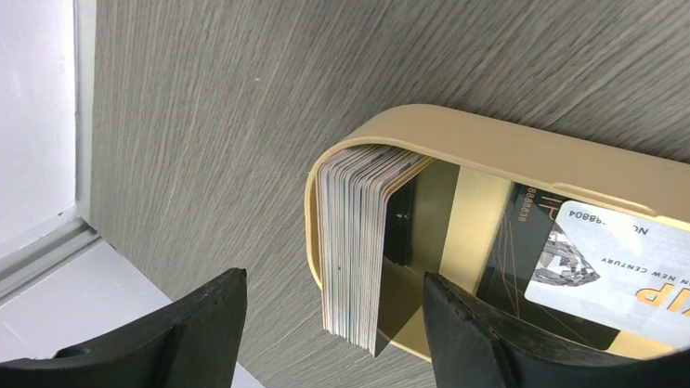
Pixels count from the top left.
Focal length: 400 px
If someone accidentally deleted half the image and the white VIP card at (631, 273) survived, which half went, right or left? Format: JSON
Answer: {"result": "left"}
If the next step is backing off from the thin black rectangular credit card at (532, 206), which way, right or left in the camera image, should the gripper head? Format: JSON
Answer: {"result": "left"}
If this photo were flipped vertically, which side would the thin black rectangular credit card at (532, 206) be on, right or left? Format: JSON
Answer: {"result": "right"}
